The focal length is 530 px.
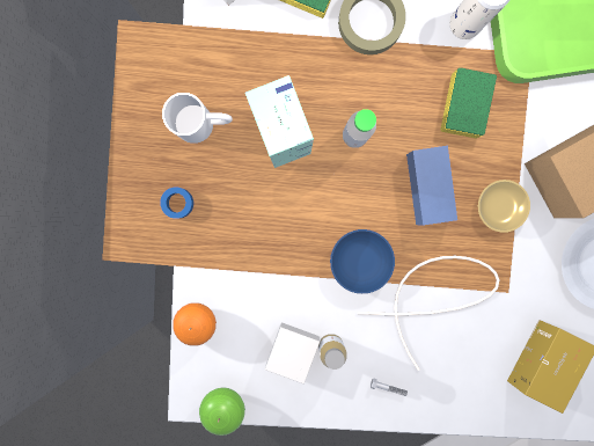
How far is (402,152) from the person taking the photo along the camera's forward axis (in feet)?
2.936

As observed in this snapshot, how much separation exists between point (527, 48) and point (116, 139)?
27.54 inches

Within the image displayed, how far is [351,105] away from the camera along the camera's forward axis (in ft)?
2.935

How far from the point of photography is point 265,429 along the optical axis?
5.943 feet

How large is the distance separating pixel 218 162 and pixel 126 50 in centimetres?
24.0

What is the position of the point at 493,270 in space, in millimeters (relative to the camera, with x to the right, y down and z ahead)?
(330, 80, 891)

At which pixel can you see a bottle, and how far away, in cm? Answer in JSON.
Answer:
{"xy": [332, 351], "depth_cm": 81.1}

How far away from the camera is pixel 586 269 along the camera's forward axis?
0.892 meters

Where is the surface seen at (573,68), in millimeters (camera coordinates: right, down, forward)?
(442, -246, 861)

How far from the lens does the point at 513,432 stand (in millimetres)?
898

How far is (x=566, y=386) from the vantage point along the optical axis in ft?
2.705

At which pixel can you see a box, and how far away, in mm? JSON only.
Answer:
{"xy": [593, 168], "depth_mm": 801}

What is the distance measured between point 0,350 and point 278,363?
1.496ft

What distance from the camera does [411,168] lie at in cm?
87.1

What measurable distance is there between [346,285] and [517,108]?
0.409 metres

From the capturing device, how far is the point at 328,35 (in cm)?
89.4
